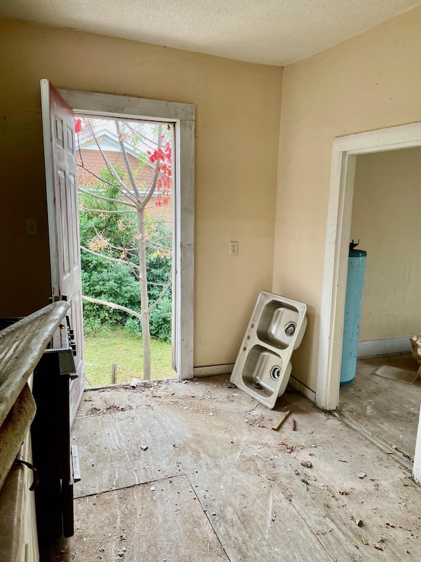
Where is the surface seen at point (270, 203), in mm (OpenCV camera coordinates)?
(518, -663, 3250)

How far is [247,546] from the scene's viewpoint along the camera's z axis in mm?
1650

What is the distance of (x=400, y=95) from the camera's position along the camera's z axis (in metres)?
2.10

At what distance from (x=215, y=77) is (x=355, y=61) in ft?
3.41

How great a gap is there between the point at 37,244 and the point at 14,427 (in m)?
1.98

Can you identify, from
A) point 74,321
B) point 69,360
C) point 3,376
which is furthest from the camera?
point 74,321

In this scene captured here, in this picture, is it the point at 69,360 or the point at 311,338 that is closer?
the point at 69,360

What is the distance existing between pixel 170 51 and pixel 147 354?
11.8 ft

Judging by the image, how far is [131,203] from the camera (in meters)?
5.01

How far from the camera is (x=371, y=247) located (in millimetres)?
3652

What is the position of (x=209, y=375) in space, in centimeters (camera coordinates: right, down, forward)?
(-1, 83, 332)

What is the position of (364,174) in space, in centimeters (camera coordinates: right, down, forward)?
(142, -98, 346)

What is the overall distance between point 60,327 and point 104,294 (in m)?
4.86

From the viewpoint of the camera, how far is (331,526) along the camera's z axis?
1769mm

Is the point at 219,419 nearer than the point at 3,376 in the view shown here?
No

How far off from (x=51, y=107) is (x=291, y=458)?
2381mm

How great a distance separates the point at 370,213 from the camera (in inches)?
141

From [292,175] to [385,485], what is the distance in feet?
7.26

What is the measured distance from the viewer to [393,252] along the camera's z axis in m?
3.74

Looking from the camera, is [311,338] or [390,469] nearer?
[390,469]

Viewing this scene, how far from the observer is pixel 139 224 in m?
4.94

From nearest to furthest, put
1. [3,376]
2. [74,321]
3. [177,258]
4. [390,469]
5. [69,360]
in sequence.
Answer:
[3,376] < [69,360] < [390,469] < [74,321] < [177,258]

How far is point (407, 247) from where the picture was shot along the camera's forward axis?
3771 millimetres
